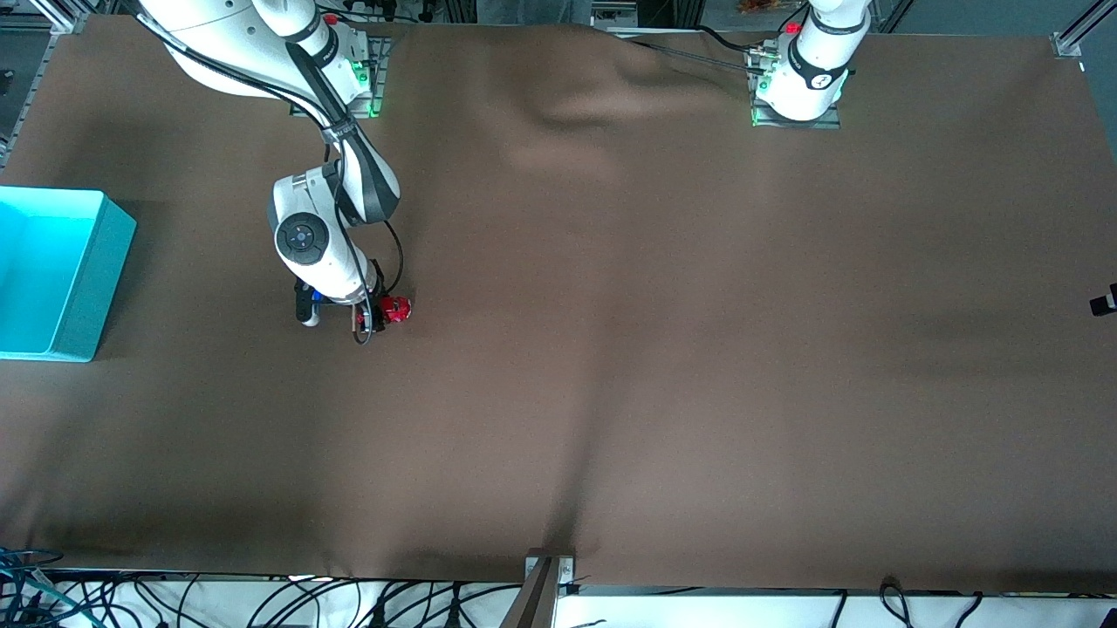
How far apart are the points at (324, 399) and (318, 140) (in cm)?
57.0
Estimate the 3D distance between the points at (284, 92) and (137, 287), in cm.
68.4
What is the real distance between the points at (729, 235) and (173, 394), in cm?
111.2
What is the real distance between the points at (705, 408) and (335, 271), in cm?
67.5
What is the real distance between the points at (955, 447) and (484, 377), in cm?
86.5
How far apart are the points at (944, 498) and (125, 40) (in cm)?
196.7
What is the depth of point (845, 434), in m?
1.034
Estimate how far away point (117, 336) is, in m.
1.091
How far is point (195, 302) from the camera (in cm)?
111.3
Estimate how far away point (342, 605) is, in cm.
94.6
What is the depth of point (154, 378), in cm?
106.5
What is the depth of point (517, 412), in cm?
104.7
